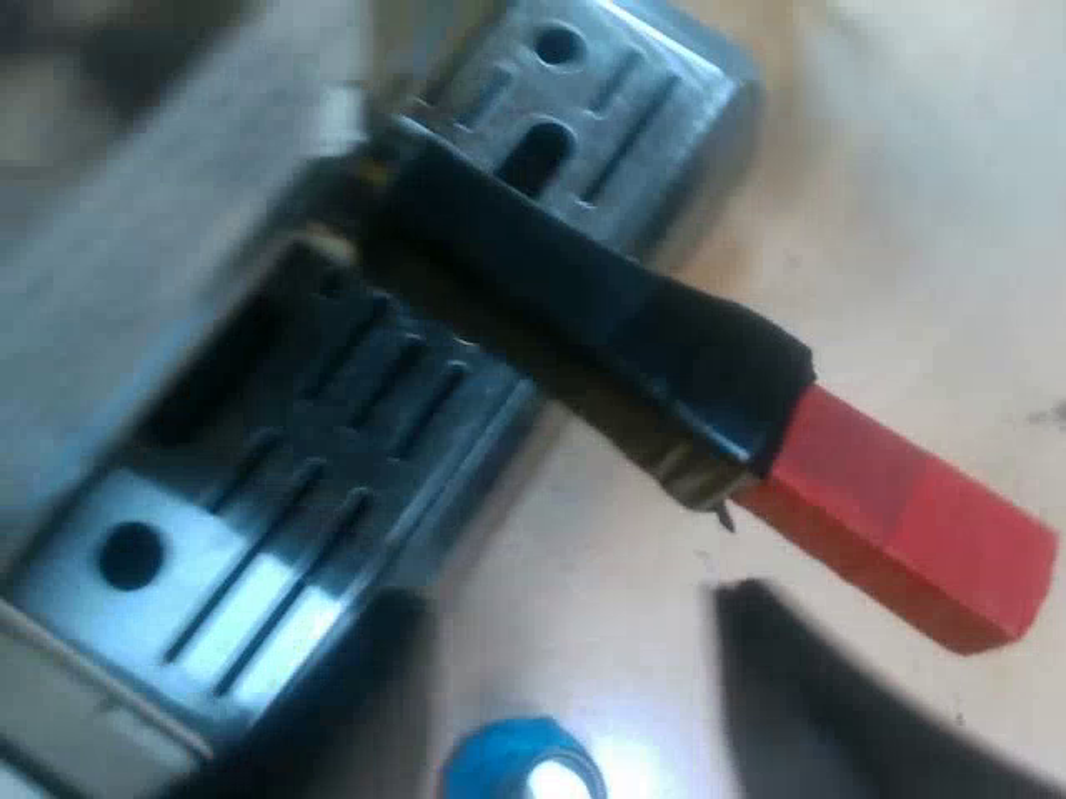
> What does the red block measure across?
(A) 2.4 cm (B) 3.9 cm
(A)
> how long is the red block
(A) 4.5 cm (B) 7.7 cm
(A)
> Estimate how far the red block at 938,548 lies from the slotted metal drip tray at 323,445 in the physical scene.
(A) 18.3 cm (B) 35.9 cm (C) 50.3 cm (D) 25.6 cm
(A)
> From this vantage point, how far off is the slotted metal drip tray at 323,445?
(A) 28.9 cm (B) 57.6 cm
(A)
